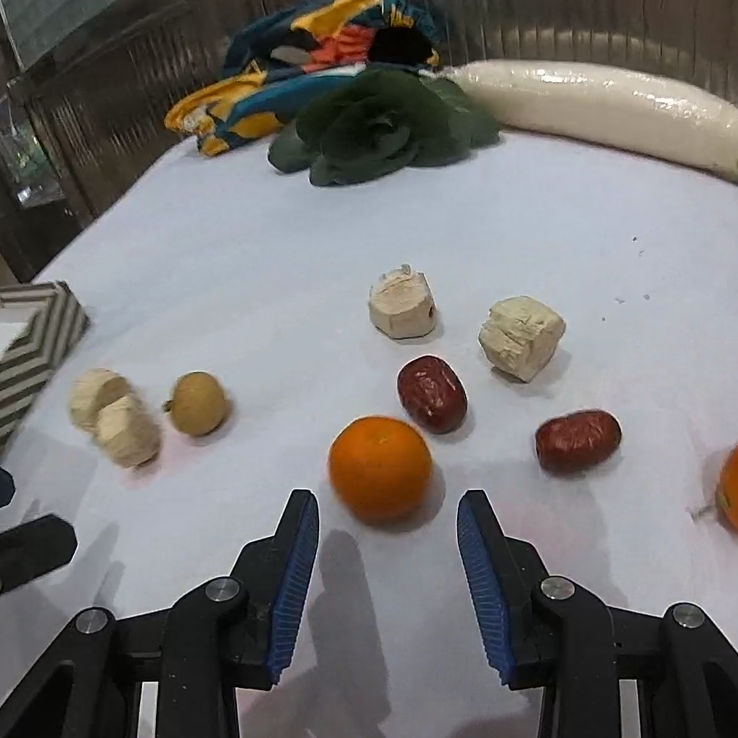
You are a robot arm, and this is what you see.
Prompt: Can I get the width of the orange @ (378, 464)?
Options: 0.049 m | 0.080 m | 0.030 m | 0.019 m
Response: 0.030 m

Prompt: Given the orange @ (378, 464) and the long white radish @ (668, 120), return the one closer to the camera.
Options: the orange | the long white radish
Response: the orange

